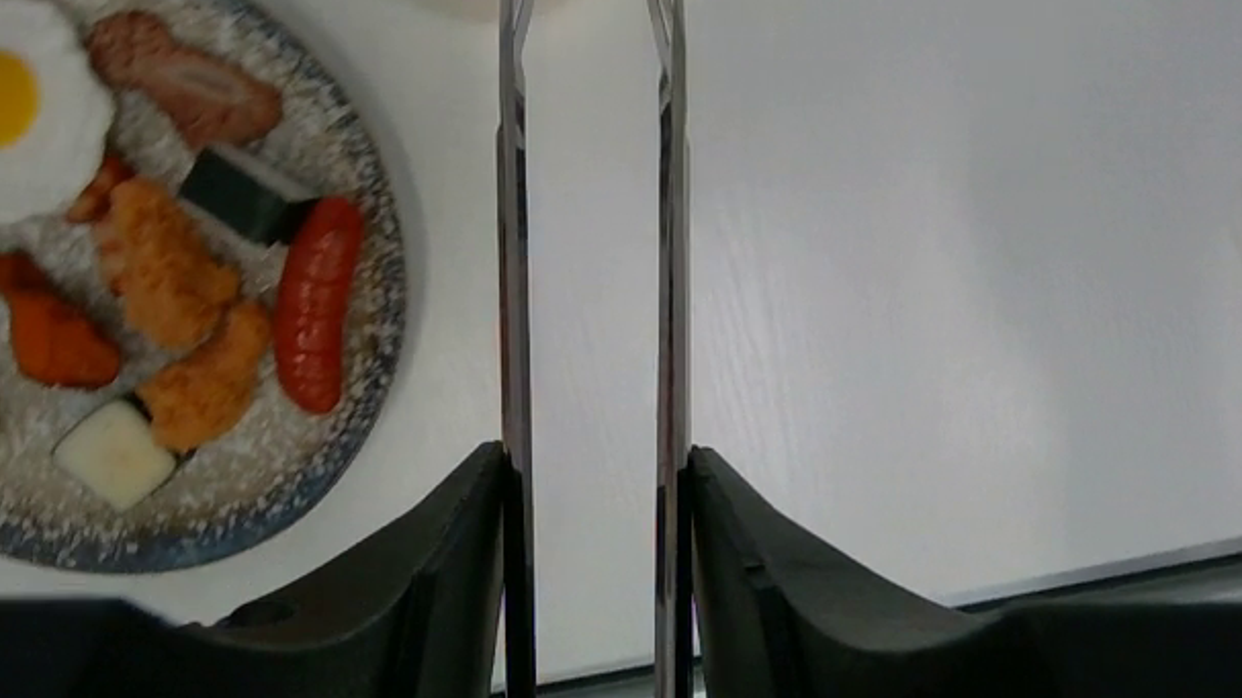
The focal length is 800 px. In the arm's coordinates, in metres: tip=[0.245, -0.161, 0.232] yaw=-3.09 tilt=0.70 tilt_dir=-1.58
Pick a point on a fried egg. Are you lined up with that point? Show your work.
Fried egg: pixel (33, 113)
Going straight down, the gripper lands at: (585, 324)
Offset right in the image ~ -0.223 m
Offset up in the image ~ 0.089 m
Image right, in the arm's axes = (cos(yaw), sin(yaw)) = (cos(-3.09), sin(-3.09)) = (-0.999, -0.052)
Image up, in the arm's axes = (-sin(yaw), cos(yaw)) = (0.052, -0.999)
Move = offset right * image right + offset up * image up = -0.223 * (-0.999, -0.052) + 0.089 * (0.052, -0.999) = (0.227, -0.077) m
Target = tip + move = (0.245, -0.161) + (0.227, -0.077) = (0.472, -0.238) m
Length of the move = sqrt(0.227**2 + (-0.077)**2) = 0.240 m
Lined up (within 0.02 m)? 0.240 >= 0.02, so no
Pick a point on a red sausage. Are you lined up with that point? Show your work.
Red sausage: pixel (307, 318)
Going straight down, the gripper lands at: (585, 324)
Offset right in the image ~ -0.116 m
Offset up in the image ~ 0.007 m
Image right, in the arm's axes = (cos(yaw), sin(yaw)) = (cos(-3.09), sin(-3.09)) = (-0.999, -0.052)
Image up, in the arm's axes = (-sin(yaw), cos(yaw)) = (0.052, -0.999)
Move = offset right * image right + offset up * image up = -0.116 * (-0.999, -0.052) + 0.007 * (0.052, -0.999) = (0.116, -0.001) m
Target = tip + move = (0.245, -0.161) + (0.116, -0.001) = (0.361, -0.162) m
Length of the move = sqrt(0.116**2 + (-0.001)**2) = 0.116 m
Lined up (within 0.02 m)? 0.116 >= 0.02, so no
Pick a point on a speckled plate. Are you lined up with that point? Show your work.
Speckled plate: pixel (256, 477)
Going straight down, the gripper lands at: (585, 324)
Offset right in the image ~ -0.153 m
Offset up in the image ~ -0.070 m
Image right, in the arm's axes = (cos(yaw), sin(yaw)) = (cos(-3.09), sin(-3.09)) = (-0.999, -0.052)
Image up, in the arm's axes = (-sin(yaw), cos(yaw)) = (0.052, -0.999)
Move = offset right * image right + offset up * image up = -0.153 * (-0.999, -0.052) + (-0.070) * (0.052, -0.999) = (0.149, 0.078) m
Target = tip + move = (0.245, -0.161) + (0.149, 0.078) = (0.394, -0.083) m
Length of the move = sqrt(0.149**2 + 0.078**2) = 0.168 m
Lined up (within 0.02 m)? 0.168 >= 0.02, so no
